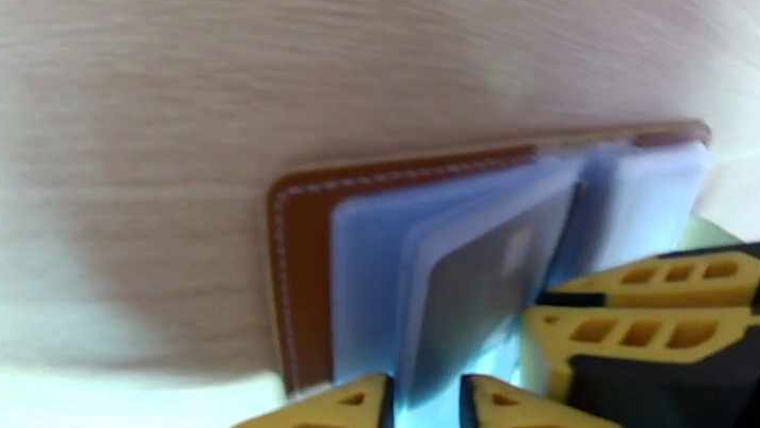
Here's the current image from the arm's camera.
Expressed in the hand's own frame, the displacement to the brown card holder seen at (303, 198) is 2cm to the left, 5cm up and 1cm forward.
